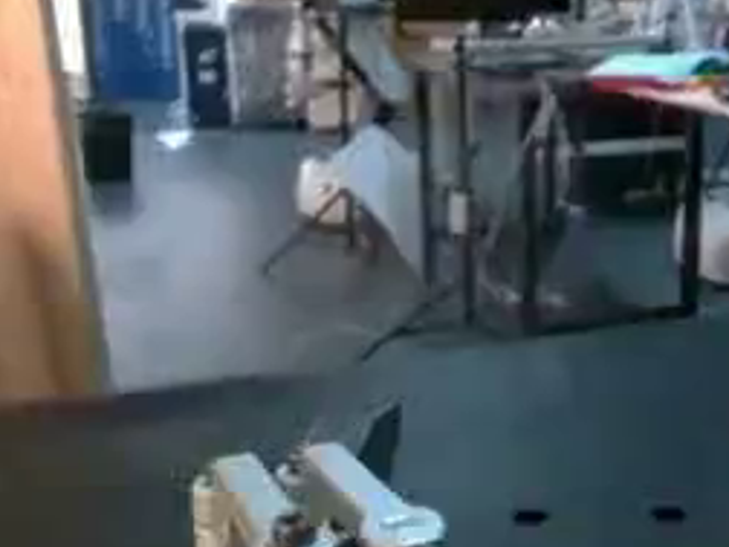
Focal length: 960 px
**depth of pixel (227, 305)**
approximately 328 cm

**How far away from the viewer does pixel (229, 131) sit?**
approximately 640 cm

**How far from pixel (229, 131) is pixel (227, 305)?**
approximately 331 cm

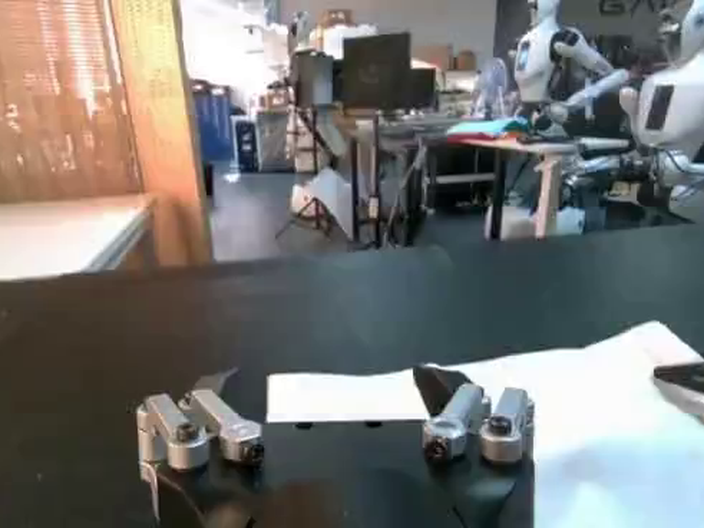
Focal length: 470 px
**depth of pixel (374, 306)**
approximately 50 cm

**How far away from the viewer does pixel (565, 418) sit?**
approximately 31 cm

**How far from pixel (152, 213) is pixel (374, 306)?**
approximately 77 cm

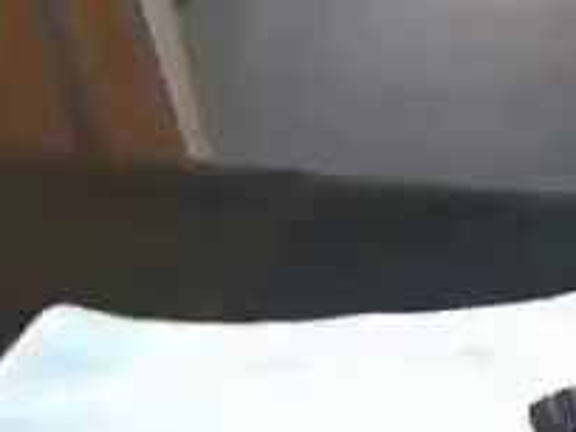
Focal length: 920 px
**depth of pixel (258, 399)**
approximately 26 cm

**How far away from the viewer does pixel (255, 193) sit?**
approximately 35 cm

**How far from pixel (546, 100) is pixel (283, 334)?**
approximately 199 cm

